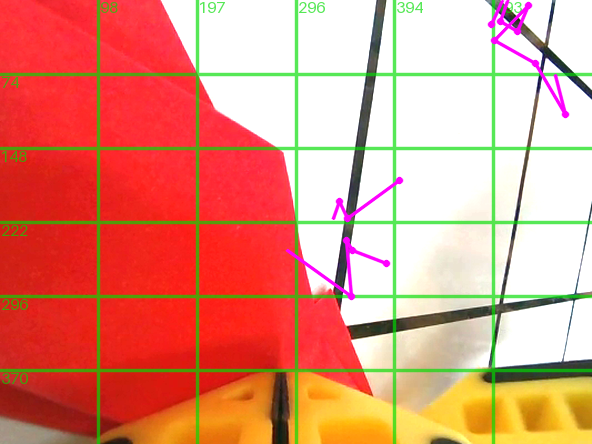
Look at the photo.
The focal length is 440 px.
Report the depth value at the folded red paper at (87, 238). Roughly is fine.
Roughly 6 cm from the viewpoint.
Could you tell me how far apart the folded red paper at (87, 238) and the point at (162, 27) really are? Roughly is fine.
Somewhere around 3 cm.
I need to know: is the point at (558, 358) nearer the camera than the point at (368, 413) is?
No
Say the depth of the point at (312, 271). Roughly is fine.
10 cm, roughly.
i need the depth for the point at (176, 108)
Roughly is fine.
The point at (176, 108) sits about 7 cm away.
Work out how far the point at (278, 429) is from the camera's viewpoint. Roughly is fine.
That's 7 cm.
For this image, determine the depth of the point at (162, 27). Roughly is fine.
About 7 cm from the camera.
